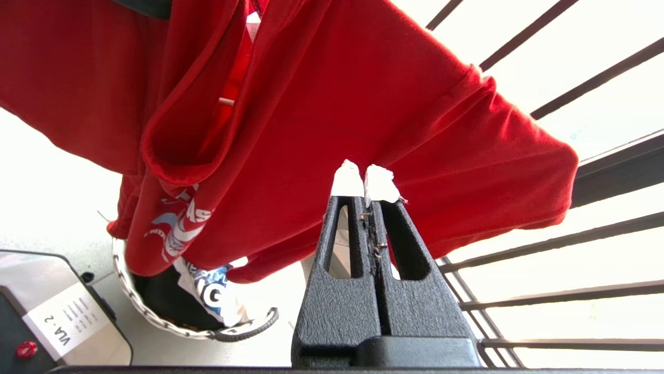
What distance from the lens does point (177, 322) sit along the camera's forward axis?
0.627 metres

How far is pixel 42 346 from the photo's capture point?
2.067ft

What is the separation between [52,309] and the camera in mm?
646

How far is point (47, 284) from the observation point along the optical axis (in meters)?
0.656

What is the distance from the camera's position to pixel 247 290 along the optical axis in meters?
0.648

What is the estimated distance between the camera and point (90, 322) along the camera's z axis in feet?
2.195
